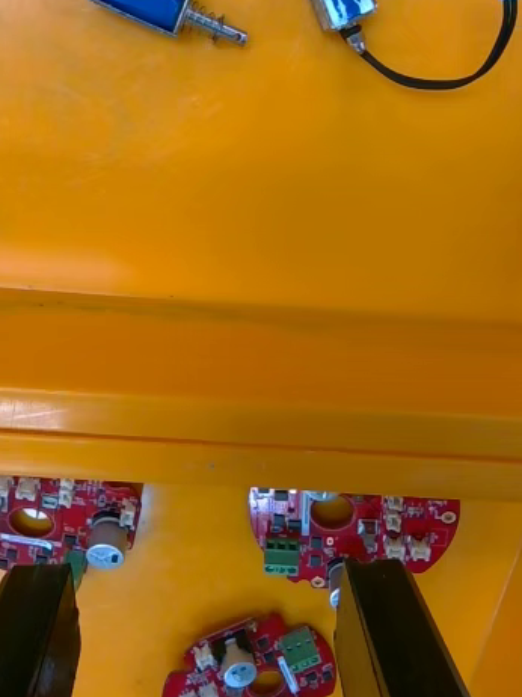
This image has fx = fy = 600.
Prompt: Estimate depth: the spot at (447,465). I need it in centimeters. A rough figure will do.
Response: approx. 20 centimetres

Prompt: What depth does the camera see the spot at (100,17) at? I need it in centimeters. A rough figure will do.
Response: approx. 18 centimetres

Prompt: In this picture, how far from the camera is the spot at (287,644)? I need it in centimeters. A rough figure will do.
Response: approx. 31 centimetres

